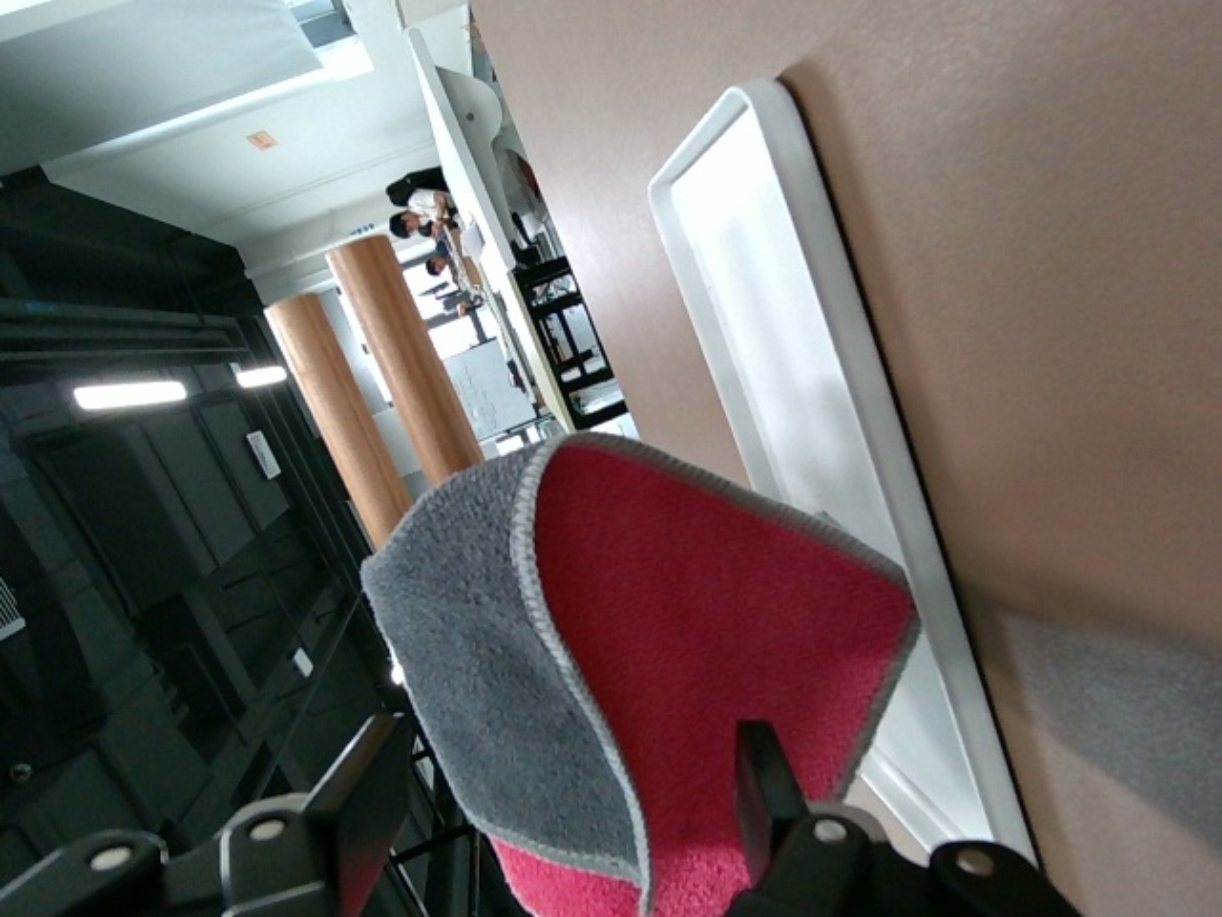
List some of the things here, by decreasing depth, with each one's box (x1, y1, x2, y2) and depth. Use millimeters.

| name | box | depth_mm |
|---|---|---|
| white rectangular tray | [649, 80, 1033, 856] | 197 |
| wooden column | [327, 235, 483, 485] | 165 |
| wooden column | [265, 294, 411, 548] | 158 |

